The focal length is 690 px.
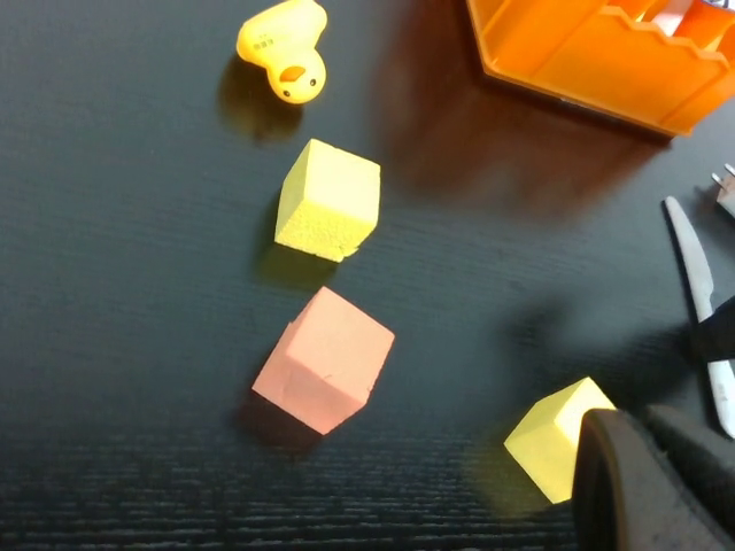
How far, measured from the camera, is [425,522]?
0.29 meters

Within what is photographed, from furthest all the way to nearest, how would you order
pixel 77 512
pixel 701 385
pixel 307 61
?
pixel 701 385
pixel 307 61
pixel 77 512

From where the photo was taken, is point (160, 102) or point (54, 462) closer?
point (54, 462)

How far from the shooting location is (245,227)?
0.32 meters

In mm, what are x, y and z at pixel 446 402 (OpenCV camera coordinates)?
(39, 56, 331)

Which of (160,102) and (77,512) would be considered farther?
(160,102)

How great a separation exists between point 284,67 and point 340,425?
18.3 cm

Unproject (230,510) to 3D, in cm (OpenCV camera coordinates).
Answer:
(-4.9, 8.3, 25.8)

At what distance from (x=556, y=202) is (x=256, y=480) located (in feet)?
0.92

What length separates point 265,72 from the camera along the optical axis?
1.253 feet

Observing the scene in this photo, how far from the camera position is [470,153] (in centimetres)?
43.6

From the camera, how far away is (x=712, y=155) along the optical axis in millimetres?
598

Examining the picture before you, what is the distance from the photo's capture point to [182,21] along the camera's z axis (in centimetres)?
37.0

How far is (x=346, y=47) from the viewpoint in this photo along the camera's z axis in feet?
1.40

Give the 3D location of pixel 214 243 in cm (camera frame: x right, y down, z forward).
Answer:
(-6.7, -1.9, 31.1)

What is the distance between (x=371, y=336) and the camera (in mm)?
280

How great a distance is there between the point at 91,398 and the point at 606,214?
35.8 centimetres

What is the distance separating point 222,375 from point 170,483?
0.05 metres

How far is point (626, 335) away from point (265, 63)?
261 mm

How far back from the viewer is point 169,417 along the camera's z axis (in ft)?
0.87

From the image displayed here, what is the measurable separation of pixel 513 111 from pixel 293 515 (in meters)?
0.33

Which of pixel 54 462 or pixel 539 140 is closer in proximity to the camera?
pixel 54 462

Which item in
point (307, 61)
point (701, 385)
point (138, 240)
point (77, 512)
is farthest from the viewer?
point (701, 385)
